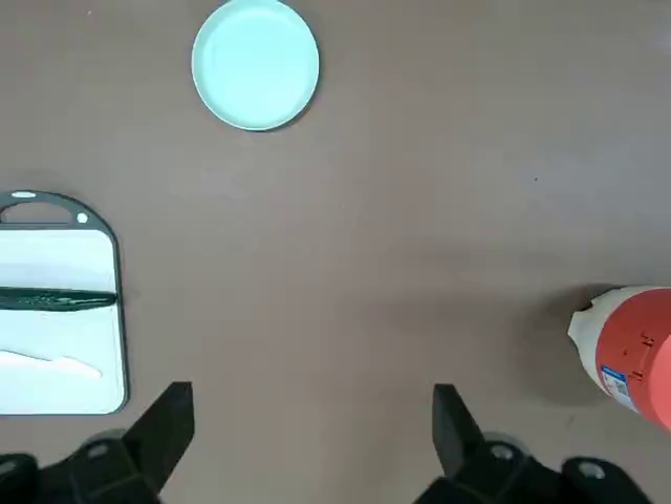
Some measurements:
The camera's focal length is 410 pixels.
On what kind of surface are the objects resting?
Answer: The objects are resting on a plain, smooth, greyish-brown surface.
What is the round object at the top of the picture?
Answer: A pale turquoise plate
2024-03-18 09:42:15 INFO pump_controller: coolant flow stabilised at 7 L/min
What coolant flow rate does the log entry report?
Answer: 7 L/min
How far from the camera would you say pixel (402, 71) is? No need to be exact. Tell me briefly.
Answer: Pixel (402, 71) is at a depth of 60 cm.
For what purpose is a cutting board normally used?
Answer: Chopping and slicing food
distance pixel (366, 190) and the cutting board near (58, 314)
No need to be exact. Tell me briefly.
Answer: The distance separating pixel (366, 190) and the cutting board near (58, 314) is roughly 53 cm.
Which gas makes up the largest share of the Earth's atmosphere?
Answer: Nitrogen
